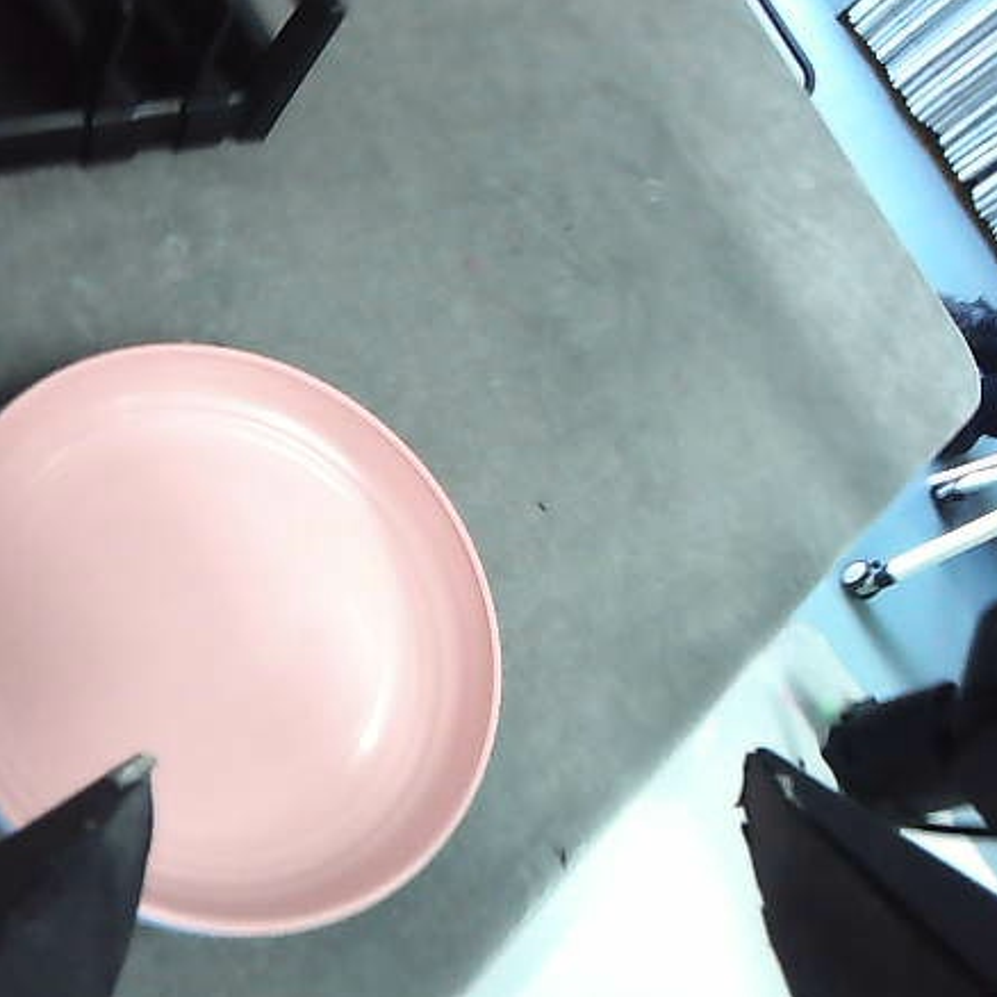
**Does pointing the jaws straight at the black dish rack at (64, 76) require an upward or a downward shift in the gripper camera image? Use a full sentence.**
As shown by the wrist cam, the gripper reaches the black dish rack in aim by moving up.

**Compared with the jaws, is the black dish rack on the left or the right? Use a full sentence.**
The side of the gripper that the black dish rack is on is the left.

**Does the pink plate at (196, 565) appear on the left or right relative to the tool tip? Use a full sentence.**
The pink plate lies to the gripper's left.

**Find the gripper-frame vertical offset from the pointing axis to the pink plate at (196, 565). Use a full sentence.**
The up/down offset of the pink plate at (196, 565) from the tool axis, in the gripper's frame, is 6.8 cm down.

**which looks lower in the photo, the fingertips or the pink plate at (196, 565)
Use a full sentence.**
In the photo, the fingertips appear lower than the pink plate at (196, 565).

